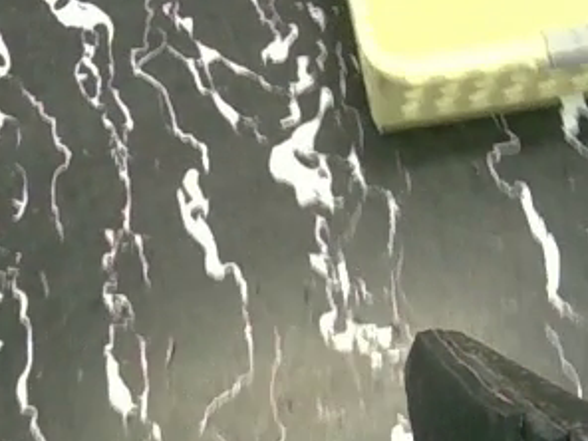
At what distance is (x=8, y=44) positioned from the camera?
428mm

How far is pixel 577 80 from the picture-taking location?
0.392 metres

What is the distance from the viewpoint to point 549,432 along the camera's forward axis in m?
0.098

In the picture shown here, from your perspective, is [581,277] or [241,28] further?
[241,28]

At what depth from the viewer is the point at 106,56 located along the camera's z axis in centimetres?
42.4

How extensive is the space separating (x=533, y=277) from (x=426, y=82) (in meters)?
0.111

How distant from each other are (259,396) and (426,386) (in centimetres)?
24.2

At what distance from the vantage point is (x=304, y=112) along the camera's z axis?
0.412 m

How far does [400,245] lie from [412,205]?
1.9 centimetres

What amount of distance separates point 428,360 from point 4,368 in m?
0.290

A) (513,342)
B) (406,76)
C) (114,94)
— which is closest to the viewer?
(406,76)

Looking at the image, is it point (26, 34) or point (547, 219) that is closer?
point (547, 219)

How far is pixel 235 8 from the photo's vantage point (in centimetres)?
42.9

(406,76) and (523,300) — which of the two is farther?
(523,300)

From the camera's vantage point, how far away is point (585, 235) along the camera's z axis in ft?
1.282

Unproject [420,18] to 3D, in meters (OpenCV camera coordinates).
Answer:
(0.058, -0.095, 0.418)

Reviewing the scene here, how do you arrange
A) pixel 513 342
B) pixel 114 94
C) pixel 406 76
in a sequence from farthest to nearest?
pixel 114 94 > pixel 513 342 > pixel 406 76

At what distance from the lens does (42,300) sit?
1.278ft

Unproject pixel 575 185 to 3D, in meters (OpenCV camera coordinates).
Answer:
(0.123, -0.015, 0.397)

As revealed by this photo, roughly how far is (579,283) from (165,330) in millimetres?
181

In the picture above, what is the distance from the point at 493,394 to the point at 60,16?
1.219 feet

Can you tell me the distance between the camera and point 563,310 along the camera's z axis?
38.2 centimetres

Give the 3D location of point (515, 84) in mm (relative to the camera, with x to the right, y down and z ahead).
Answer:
(92, -58, 380)
